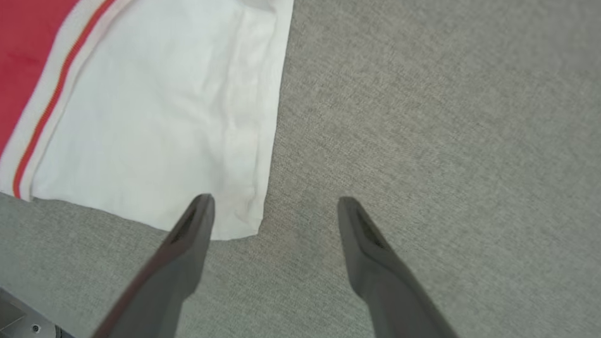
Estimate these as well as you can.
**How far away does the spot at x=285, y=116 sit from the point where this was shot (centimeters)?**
Looks like 15.2 centimeters.

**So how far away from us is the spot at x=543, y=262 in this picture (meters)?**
I'd estimate 0.174 meters.

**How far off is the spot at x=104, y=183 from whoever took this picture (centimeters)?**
That's 14.6 centimeters.

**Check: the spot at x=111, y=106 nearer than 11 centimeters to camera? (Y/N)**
N

